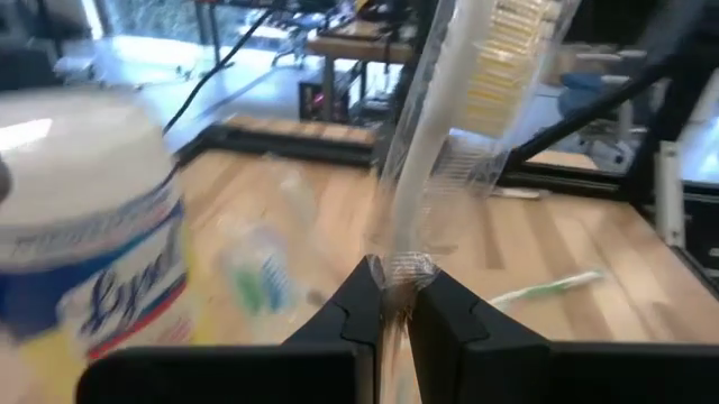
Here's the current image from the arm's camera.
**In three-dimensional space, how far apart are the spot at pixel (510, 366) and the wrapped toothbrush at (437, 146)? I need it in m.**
0.046 metres.

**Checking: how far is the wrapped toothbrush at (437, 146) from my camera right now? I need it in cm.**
7.7 centimetres.

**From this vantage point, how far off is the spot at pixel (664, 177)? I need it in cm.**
52.1 centimetres.

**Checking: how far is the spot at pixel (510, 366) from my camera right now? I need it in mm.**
43 millimetres.

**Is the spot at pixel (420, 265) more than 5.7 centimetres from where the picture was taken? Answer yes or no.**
Yes.

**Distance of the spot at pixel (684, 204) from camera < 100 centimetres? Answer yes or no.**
Yes.

